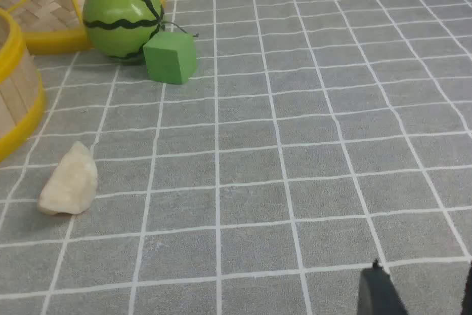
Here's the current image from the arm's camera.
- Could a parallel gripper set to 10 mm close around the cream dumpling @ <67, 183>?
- No.
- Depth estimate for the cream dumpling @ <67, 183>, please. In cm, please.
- 30.7 cm.
